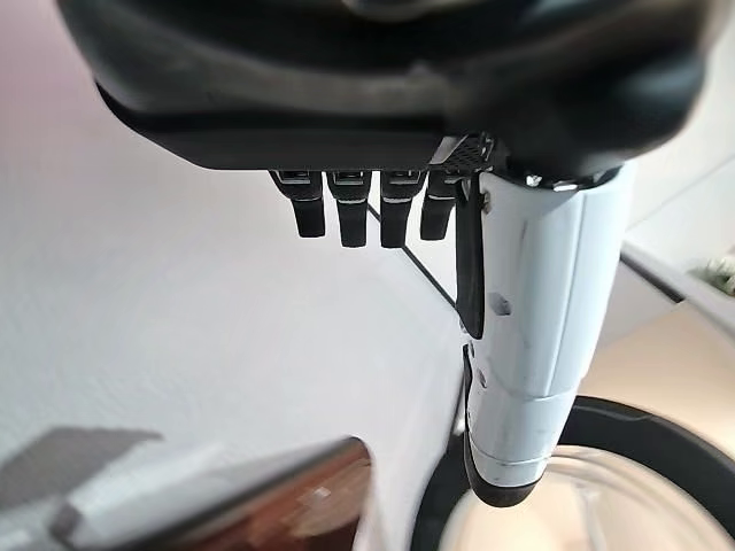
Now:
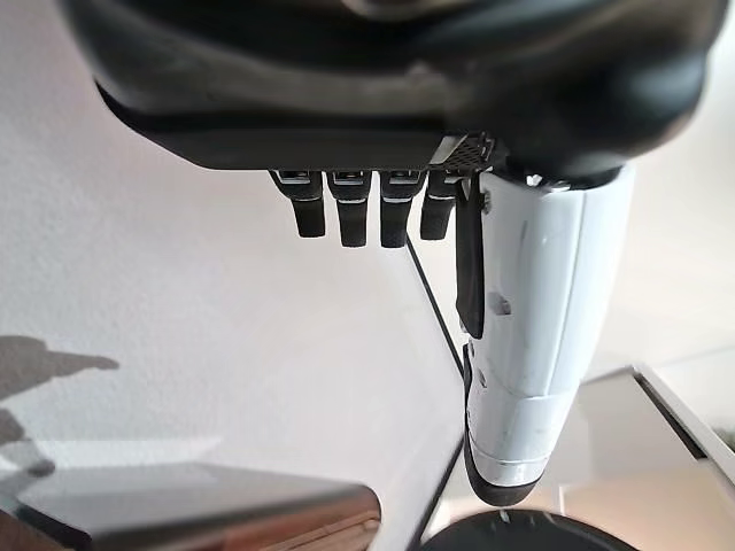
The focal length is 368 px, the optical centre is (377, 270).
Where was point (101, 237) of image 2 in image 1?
[19, 298]
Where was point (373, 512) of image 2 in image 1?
[365, 459]
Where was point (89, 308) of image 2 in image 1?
[33, 372]
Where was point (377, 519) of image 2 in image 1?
[369, 465]
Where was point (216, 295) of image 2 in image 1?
[169, 314]
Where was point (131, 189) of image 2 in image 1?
[34, 240]
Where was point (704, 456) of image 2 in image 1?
[680, 301]
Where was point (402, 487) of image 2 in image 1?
[423, 424]
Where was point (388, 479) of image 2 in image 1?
[407, 422]
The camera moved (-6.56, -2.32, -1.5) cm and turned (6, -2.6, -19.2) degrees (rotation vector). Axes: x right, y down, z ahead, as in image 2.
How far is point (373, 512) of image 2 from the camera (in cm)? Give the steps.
Same point in image 1: (365, 459)
Lens distortion: small
With the camera's turn undone = (365, 459) rotated by (-6, 2.6, 19.2) degrees = (310, 496)
Shift in x = 310 - 373 = -63 px
Pixels from centre = 310 - 377 = -67 px
Depth = (focal length * move right - pixels from centre * move ahead) / shift = (368 * (-6.56) - (-67) * (-1.5)) / (-63) = (-2414.08 - 100.5) / (-63) = -2514.58 / (-63) = 39.9 cm
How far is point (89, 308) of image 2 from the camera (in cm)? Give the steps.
Same point in image 1: (33, 372)
Lens distortion: small
With the camera's turn undone = (33, 372) rotated by (-6, 2.6, 19.2) degrees = (37, 294)
Shift in x = 37 - 89 = -52 px
Pixels from centre = 37 - 377 = -340 px
Depth = (focal length * move right - pixels from centre * move ahead) / shift = (368 * (-6.56) - (-340) * (-1.5)) / (-52) = (-2414.08 - 510) / (-52) = -2924.08 / (-52) = 56.2 cm
